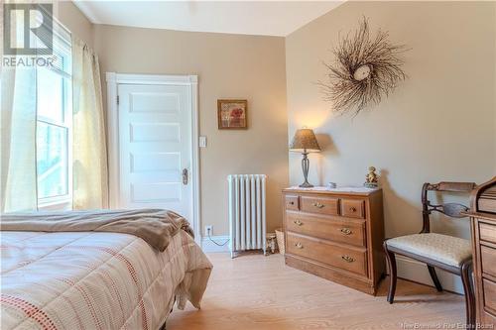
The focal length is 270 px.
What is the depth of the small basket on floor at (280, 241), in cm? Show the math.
Edge pixels: (278, 229), (283, 254)
True size ≈ 28.5 cm
Size in pixels = √((283 - 278)² + (254 - 229)²) = 25 px
Distance from the camera = focal length · true size / size in pixels = 270 · 28.5 / 25 = 307.8 cm
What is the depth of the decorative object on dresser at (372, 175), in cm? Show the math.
Edge pixels: (372, 166), (370, 188)
True size ≈ 19.3 cm
Size in pixels = √((372 - 370)² + (188 - 166)²) = 22 px
Distance from the camera = focal length · true size / size in pixels = 270 · 19.3 / 22 = 236.9 cm
